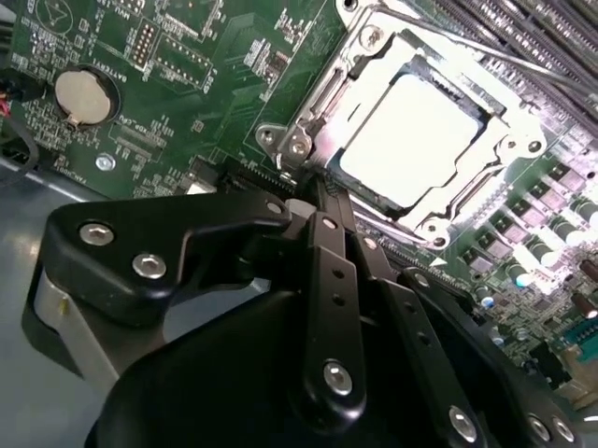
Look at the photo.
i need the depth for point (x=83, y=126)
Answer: 5.6 in
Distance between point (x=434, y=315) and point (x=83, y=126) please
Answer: 5.6 in
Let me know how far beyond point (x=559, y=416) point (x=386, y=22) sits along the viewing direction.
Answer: 1.6 in
